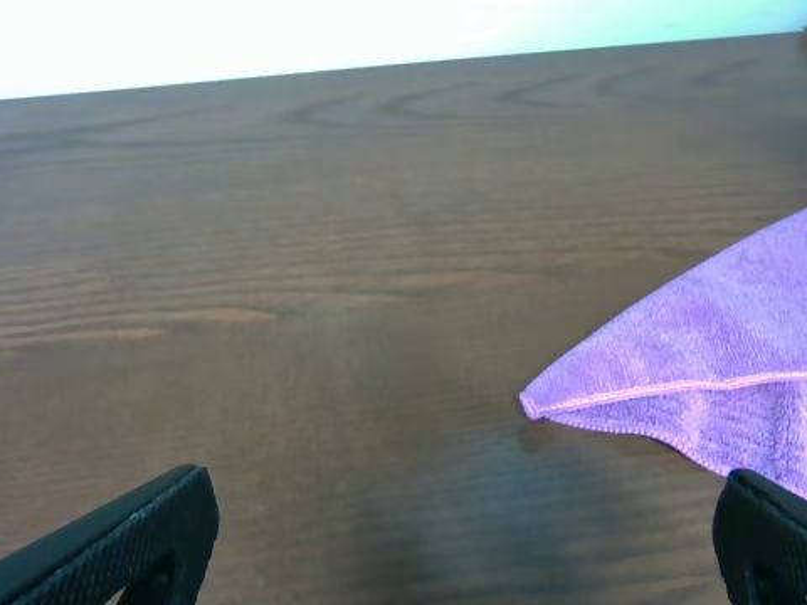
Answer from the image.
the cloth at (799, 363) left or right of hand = right
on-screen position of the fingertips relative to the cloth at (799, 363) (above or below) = below
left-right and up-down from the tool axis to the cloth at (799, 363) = 17 centimetres right; 8 centimetres down
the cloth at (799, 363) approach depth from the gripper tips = 16 centimetres
